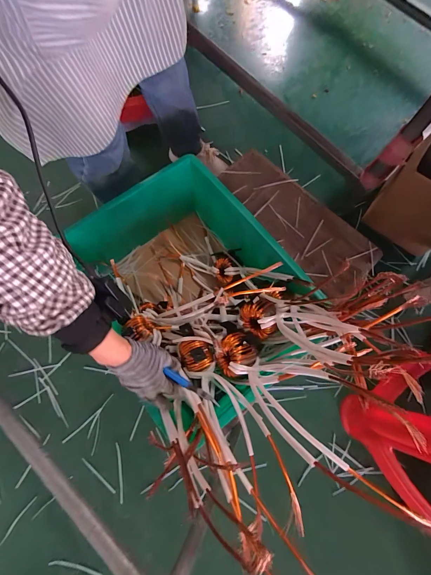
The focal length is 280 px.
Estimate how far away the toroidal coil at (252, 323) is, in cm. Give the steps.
Endpoints: (261, 298), (261, 340)
Actual span ≈ 9.0 cm
Span in the image = 340 - 298 = 42 px
Depth = focal length · actual span / span in the image = 280 · 9.0 / 42 = 60.0 cm
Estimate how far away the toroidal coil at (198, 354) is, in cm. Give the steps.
Endpoints: (178, 354), (214, 354)
Actual span ≈ 7.3 cm
Span in the image = 214 - 178 = 36 px
Depth = focal length · actual span / span in the image = 280 · 7.3 / 36 = 56.8 cm
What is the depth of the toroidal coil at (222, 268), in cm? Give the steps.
Endpoints: (221, 257), (225, 285)
Actual span ≈ 7.8 cm
Span in the image = √((225 - 221)² + (285 - 257)²) = 28 px
Depth = focal length · actual span / span in the image = 280 · 7.8 / 28 = 78.0 cm
